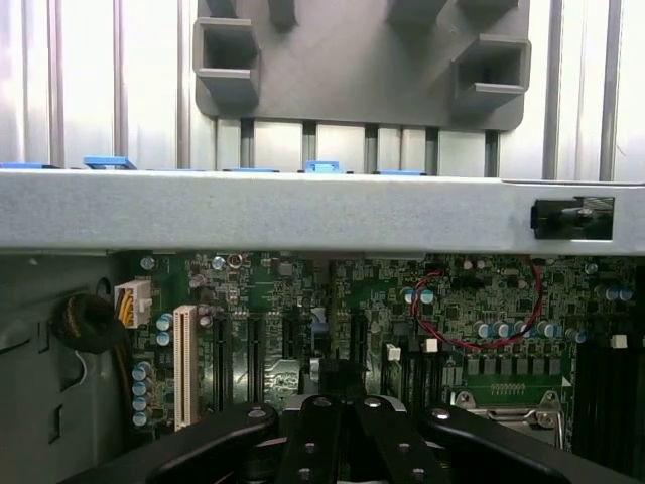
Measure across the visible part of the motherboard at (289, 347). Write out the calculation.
True size ≈ 27.5 cm
Opposite edges: (131, 344), (576, 353)
Size in pixels = √((576 − 131)² + (353 − 344)²) = 445 px
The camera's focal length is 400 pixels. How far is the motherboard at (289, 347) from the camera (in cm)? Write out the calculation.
Depth = focal length × true size / size in pixels = 400 × 27.5 / 445 = 24.7 cm
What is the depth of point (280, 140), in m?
0.254
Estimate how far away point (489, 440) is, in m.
0.091
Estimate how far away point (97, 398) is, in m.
0.212
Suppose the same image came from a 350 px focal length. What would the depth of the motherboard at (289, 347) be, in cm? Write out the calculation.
Depth = focal length × true size / size in pixels = 350 × 27.5 / 445 = 21.6 cm
